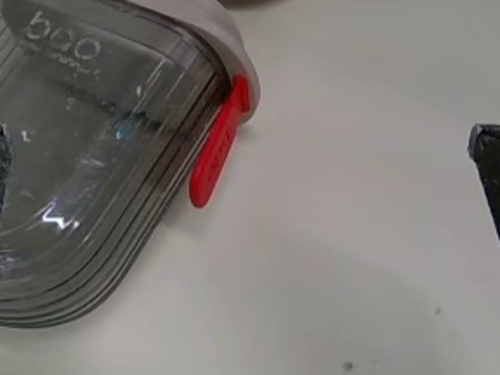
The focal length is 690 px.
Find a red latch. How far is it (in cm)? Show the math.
Location: (219, 153)
Endpoints: (193, 203), (245, 77)
Size in pixels = √((245 − 193)² + (203 − 77)²) = 136 px
Actual size ≈ 3.3 cm
Distance = focal length × actual size / size in pixels = 690 × 3.3 / 136 = 16.7 cm
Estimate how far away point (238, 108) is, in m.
0.164
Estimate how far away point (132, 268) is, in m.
0.158
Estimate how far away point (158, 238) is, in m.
0.162
